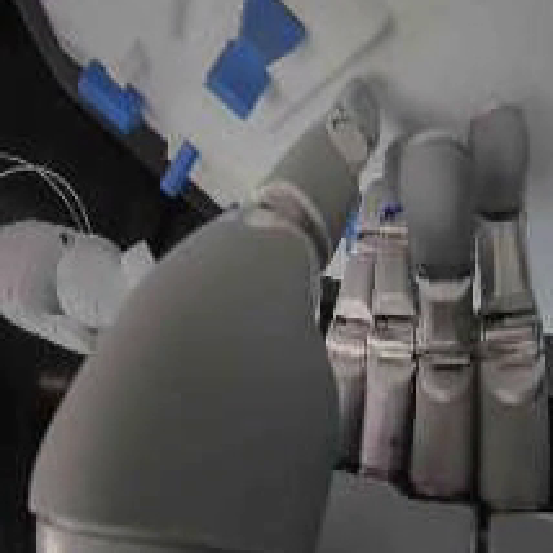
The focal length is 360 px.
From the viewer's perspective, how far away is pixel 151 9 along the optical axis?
0.448 ft

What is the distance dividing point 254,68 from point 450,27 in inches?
2.92

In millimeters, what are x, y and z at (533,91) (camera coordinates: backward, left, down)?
(-68, -63, -36)

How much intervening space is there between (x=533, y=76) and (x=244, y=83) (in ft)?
0.311

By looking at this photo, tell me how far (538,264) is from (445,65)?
0.088 meters

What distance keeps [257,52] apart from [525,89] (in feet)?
0.235

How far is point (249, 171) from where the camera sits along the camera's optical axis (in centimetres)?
25.2

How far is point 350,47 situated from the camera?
3.52 inches

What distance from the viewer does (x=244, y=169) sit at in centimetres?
25.5

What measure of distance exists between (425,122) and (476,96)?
0.025 m

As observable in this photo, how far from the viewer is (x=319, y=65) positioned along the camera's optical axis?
105 mm

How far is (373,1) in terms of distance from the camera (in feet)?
0.252

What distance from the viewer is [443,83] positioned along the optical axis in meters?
0.087

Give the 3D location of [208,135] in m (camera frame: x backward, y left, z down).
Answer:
(-0.249, 0.051, -0.083)

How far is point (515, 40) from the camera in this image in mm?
61

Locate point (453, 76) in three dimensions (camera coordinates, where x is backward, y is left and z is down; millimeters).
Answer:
(-82, -48, -44)

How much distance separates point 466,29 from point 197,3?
9.9 centimetres

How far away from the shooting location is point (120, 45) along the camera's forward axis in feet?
0.650
